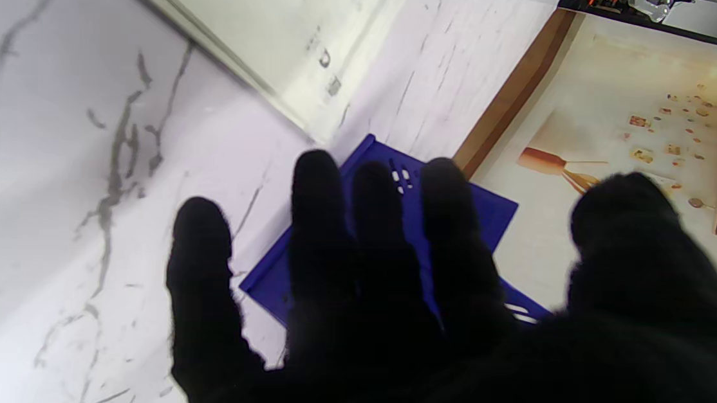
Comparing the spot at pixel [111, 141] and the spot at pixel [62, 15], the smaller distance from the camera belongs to the spot at pixel [62, 15].
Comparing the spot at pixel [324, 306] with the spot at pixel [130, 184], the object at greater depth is the spot at pixel [130, 184].
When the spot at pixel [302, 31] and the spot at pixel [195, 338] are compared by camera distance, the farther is the spot at pixel [302, 31].
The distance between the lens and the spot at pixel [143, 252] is 15.7 centimetres.
